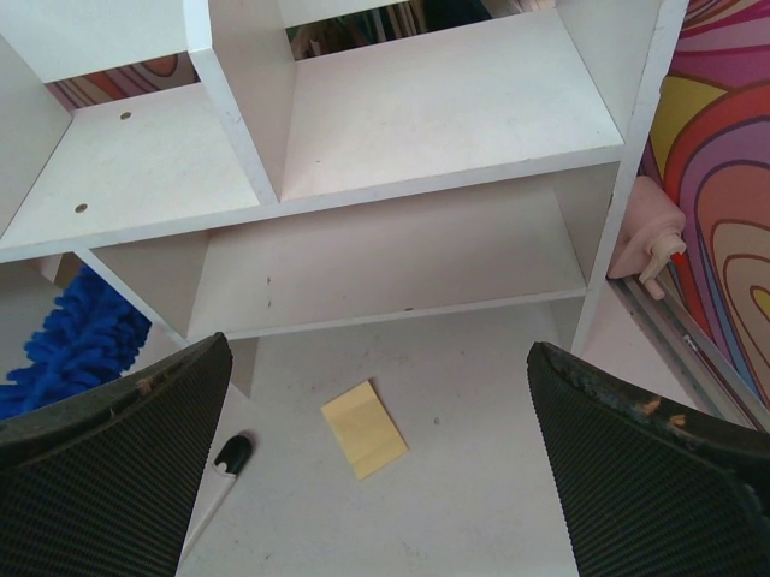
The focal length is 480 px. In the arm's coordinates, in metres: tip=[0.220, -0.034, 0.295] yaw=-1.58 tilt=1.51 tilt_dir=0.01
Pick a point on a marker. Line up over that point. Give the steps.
Marker: at (230, 454)
Going straight down, the gripper lands at: (454, 526)
Offset right in the picture ≈ -0.197 m
Offset up in the picture ≈ 0.061 m
Picture right, in the arm's axes = (cos(yaw), sin(yaw)) = (cos(-1.58), sin(-1.58)) = (-0.009, -1.000)
Picture up, in the arm's axes = (-sin(yaw), cos(yaw)) = (1.000, -0.009)
Move = offset right × picture right + offset up × picture up = -0.197 × (-0.009, -1.000) + 0.061 × (1.000, -0.009) = (0.063, 0.196) m
Goal = tip + move = (0.220, -0.034) + (0.063, 0.196) = (0.283, 0.162) m
Distance to move = √(0.063² + 0.196²) = 0.206 m
Lined up before the move (within 0.02 m)? 0.206 ≥ 0.02, so no
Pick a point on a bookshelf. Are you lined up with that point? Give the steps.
Bookshelf: at (421, 120)
Going straight down, the gripper lands at: (454, 526)
Offset right in the picture ≈ 0.014 m (measured parallel to the ground, though from here the point appears left of the landing spot)
Offset up in the picture ≈ 0.171 m
Picture right, in the arm's axes = (cos(yaw), sin(yaw)) = (cos(-1.58), sin(-1.58)) = (-0.009, -1.000)
Picture up, in the arm's axes = (-sin(yaw), cos(yaw)) = (1.000, -0.009)
Move = offset right × picture right + offset up × picture up = 0.014 × (-0.009, -1.000) + 0.171 × (1.000, -0.009) = (0.171, -0.016) m
Goal = tip + move = (0.220, -0.034) + (0.171, -0.016) = (0.391, -0.050) m
Distance to move = √(0.171² + (-0.016)²) = 0.172 m
Lined up (within 0.02 m)? 0.172 ≥ 0.02, so no
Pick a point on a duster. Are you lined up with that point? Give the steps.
Duster: at (72, 343)
Going straight down, the gripper lands at: (454, 526)
Offset right in the picture ≈ -0.236 m
Offset up in the picture ≈ 0.086 m
Picture right, in the arm's axes = (cos(yaw), sin(yaw)) = (cos(-1.58), sin(-1.58)) = (-0.009, -1.000)
Picture up, in the arm's axes = (-sin(yaw), cos(yaw)) = (1.000, -0.009)
Move = offset right × picture right + offset up × picture up = -0.236 × (-0.009, -1.000) + 0.086 × (1.000, -0.009) = (0.088, 0.235) m
Goal = tip + move = (0.220, -0.034) + (0.088, 0.235) = (0.308, 0.201) m
Distance to move = √(0.088² + 0.235²) = 0.251 m
Lined up (within 0.02 m)? 0.251 ≥ 0.02, so no
